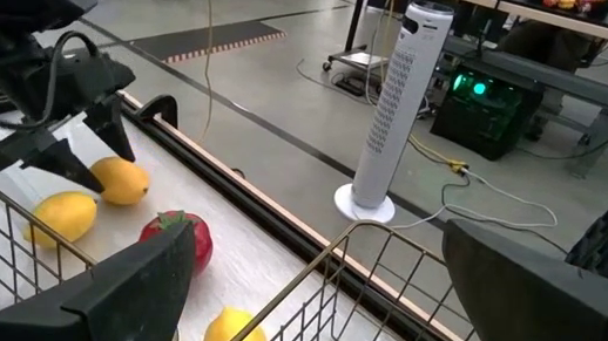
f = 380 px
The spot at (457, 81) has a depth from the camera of 2.51 m.
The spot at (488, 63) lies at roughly 2.45 m from the camera.
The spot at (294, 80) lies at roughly 2.97 m from the camera.
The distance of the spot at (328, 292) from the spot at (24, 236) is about 0.32 m.
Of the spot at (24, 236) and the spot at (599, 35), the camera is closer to the spot at (24, 236).
